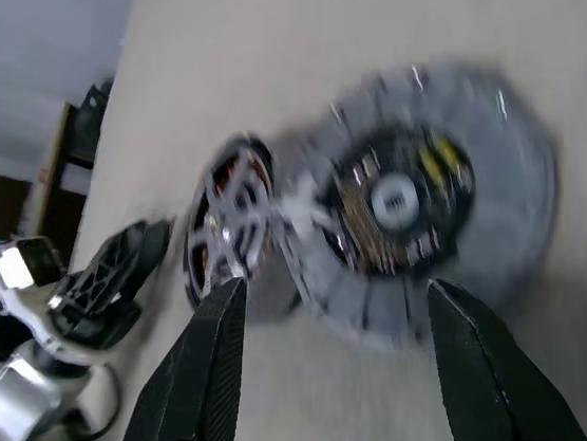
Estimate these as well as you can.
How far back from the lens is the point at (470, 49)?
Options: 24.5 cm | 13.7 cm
13.7 cm
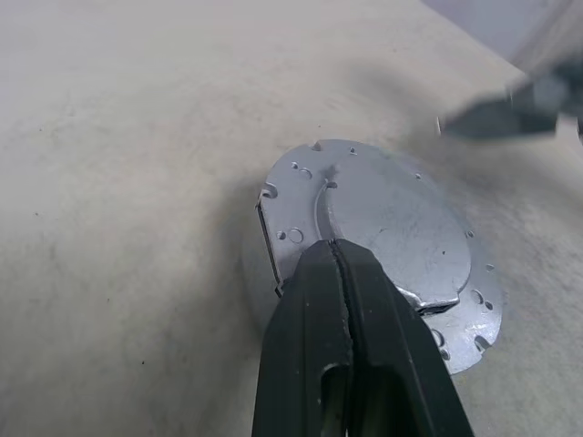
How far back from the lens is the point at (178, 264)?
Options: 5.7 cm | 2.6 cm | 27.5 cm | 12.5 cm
12.5 cm
